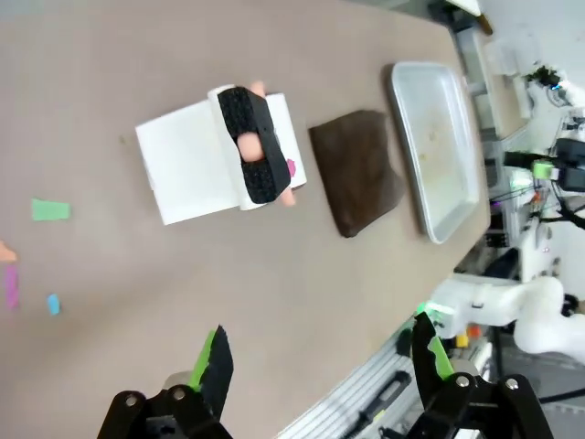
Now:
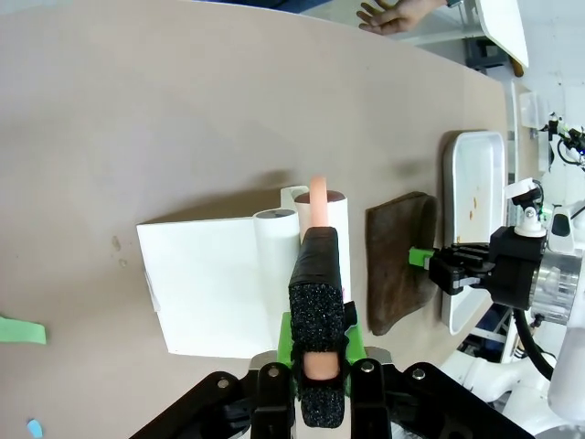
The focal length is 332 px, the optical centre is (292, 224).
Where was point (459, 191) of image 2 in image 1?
[411, 114]
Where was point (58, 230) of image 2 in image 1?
[81, 133]
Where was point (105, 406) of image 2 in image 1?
[114, 277]
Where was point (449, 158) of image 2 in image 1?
[391, 85]
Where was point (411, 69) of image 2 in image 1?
[339, 16]
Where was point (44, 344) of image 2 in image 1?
[68, 219]
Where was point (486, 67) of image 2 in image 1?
[456, 31]
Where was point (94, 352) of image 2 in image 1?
[106, 225]
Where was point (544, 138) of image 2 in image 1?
[520, 86]
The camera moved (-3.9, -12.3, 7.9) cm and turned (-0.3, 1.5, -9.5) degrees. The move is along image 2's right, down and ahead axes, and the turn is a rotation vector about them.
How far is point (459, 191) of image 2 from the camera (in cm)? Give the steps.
Same point in image 1: (411, 114)
Lens distortion: too large to triangulate
Estimated depth ~ 52.6 cm
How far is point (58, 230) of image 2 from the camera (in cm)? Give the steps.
Same point in image 1: (81, 133)
Lens distortion: too large to triangulate
Estimated depth ~ 17.6 cm
